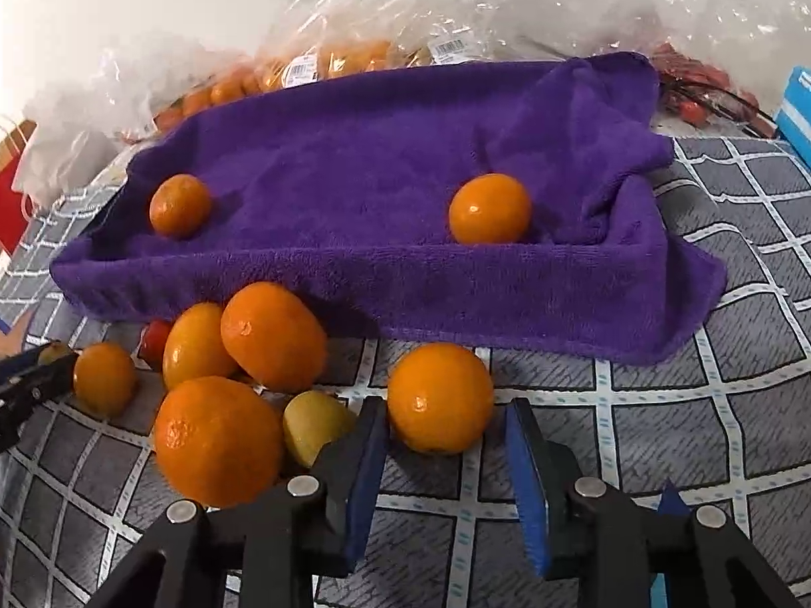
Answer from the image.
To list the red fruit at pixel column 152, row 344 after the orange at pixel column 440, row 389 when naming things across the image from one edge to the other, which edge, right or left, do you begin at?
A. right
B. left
A
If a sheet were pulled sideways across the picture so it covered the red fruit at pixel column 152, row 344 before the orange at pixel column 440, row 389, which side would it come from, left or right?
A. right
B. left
B
